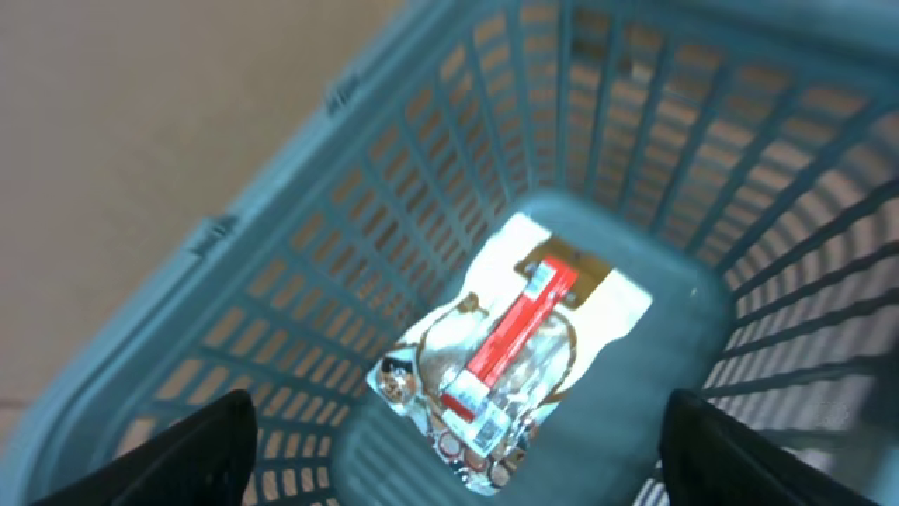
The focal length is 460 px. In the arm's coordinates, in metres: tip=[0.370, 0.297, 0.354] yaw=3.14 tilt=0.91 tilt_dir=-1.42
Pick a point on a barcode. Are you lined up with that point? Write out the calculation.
Barcode: pixel (544, 271)
Where the gripper would land if it went straight down: (522, 456)
Offset right in the image ≈ 0.030 m
Offset up in the image ≈ 0.157 m
Image right, in the arm's axes = (cos(yaw), sin(yaw)) = (cos(3.14), sin(3.14)) = (-1.000, 0.002)
Image up, in the arm's axes = (-sin(yaw), cos(yaw)) = (-0.002, -1.000)
Move = offset right × image right + offset up × image up = 0.030 × (-1.000, 0.002) + 0.157 × (-0.002, -1.000) = (-0.030, -0.157) m
New position = tip + move = (0.370, 0.297) + (-0.030, -0.157) = (0.340, 0.140) m
Distance to move = √((-0.030)² + (-0.157)²) = 0.160 m
Lined up (within 0.02 m)? 0.160 ≥ 0.02, so no
